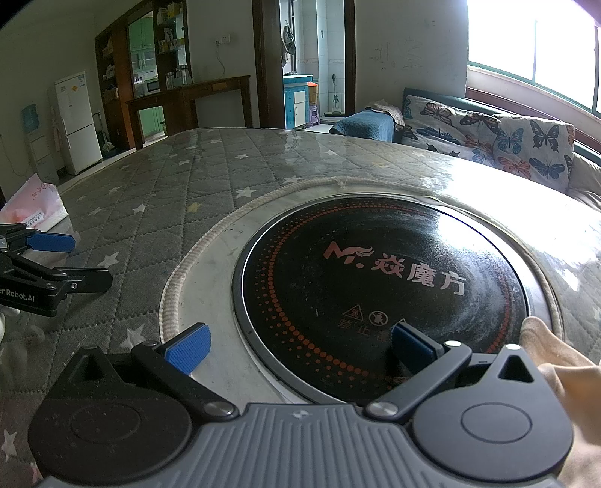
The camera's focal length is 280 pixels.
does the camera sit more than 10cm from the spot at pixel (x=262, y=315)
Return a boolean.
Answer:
true
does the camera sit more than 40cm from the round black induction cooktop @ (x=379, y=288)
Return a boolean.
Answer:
false
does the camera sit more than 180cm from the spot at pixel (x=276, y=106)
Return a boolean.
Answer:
true
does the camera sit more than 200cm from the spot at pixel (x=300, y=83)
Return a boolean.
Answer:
true
